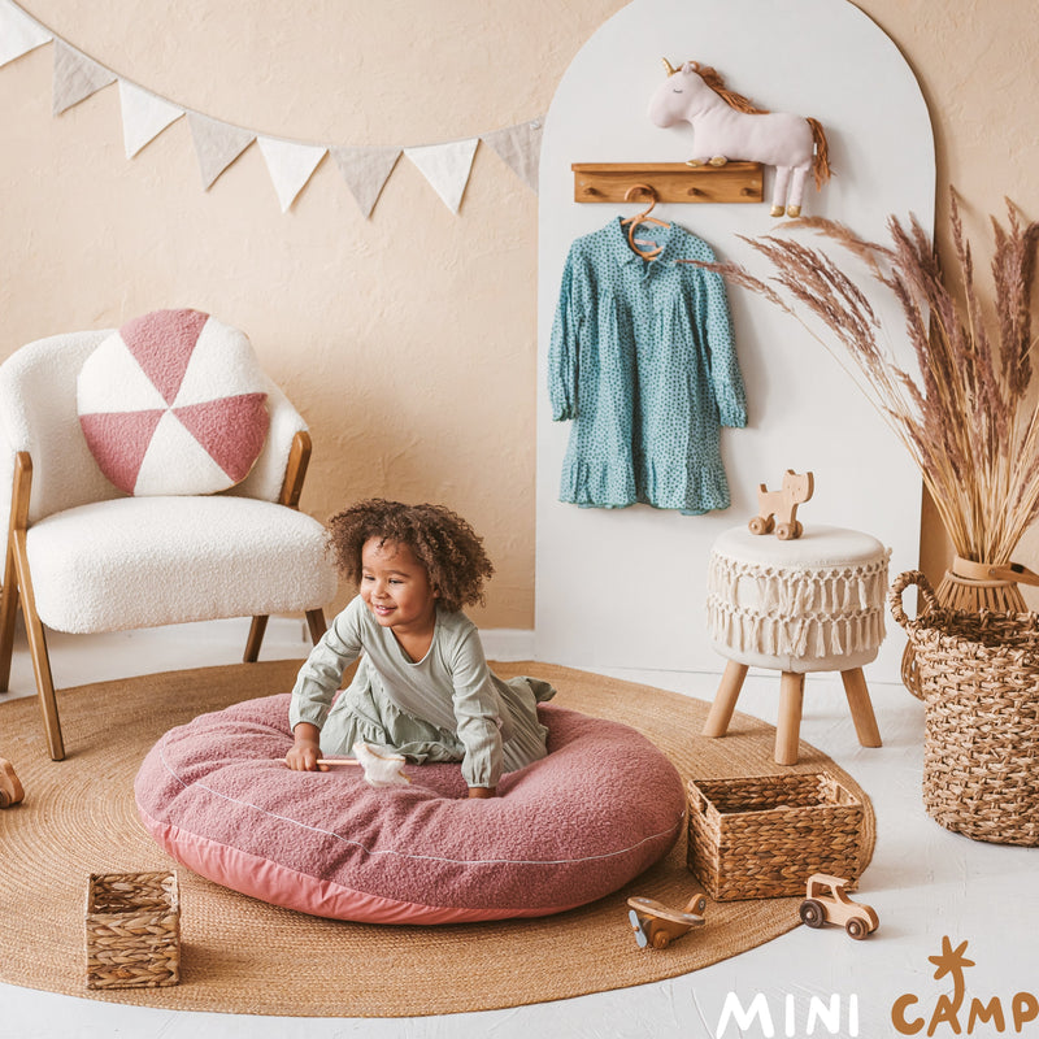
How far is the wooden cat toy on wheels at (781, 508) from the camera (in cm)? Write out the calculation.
Endpoints: (795, 472), (778, 538)
Real size ≈ 13.9 cm
Size in pixels = √((795 − 778)² + (538 − 472)²) = 68 px
Focal length ≈ 1310 px
Depth = focal length × real size ÷ size in pixels = 1310 × 13.9 ÷ 68 = 267.8 cm
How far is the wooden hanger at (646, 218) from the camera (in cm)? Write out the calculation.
Endpoints: (629, 188), (657, 256)
Real size ≈ 17.2 cm
Size in pixels = √((657 − 629)² + (256 − 188)²) = 74 px
Depth = focal length × real size ÷ size in pixels = 1310 × 17.2 ÷ 74 = 304.5 cm
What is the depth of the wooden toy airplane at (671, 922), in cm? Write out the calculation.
Endpoints: (629, 920), (704, 920)
Real size ≈ 10.7 cm
Size in pixels = 704 − 629 = 75 px
Depth = focal length × real size ÷ size in pixels = 1310 × 10.7 ÷ 75 = 186.9 cm
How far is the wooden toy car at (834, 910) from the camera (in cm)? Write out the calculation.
Endpoints: (801, 903), (878, 924)
Real size ≈ 11.9 cm
Size in pixels = √((878 − 801)² + (924 − 903)²) = 80 px
Depth = focal length × real size ÷ size in pixels = 1310 × 11.9 ÷ 80 = 194.9 cm
